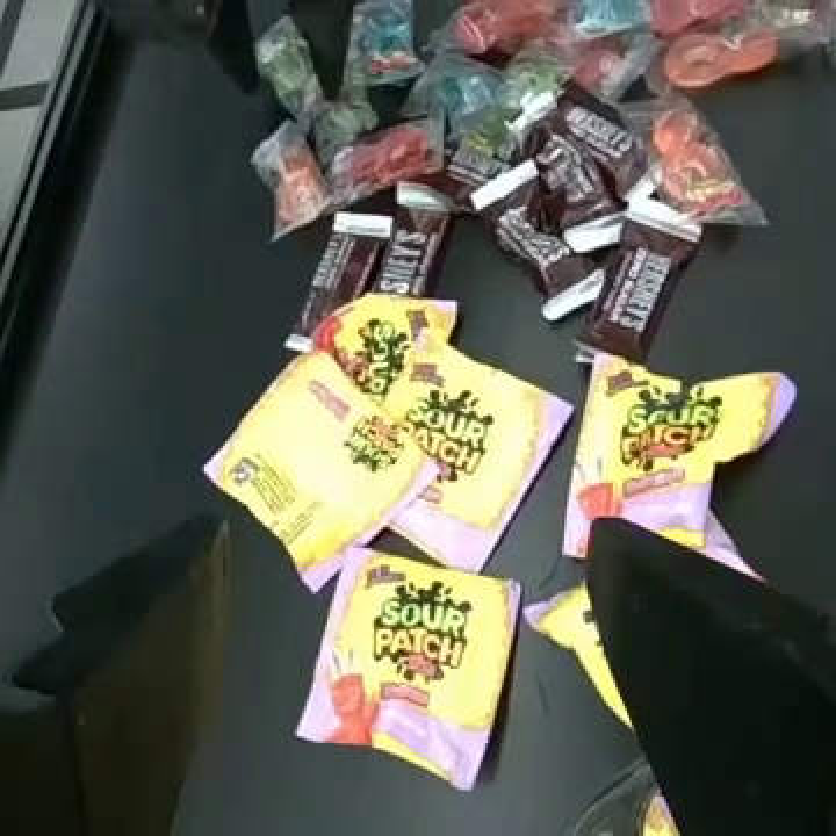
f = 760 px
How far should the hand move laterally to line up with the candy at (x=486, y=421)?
0.048 meters to the right.

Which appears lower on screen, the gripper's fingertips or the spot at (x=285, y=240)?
The gripper's fingertips.

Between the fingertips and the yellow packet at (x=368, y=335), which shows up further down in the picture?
The fingertips.

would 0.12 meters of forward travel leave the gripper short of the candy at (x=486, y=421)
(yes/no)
Yes.

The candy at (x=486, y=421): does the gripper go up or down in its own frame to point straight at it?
Down.

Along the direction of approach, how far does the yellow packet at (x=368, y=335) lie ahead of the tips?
0.232 meters.

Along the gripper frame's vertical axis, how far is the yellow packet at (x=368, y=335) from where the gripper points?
0.022 meters down.

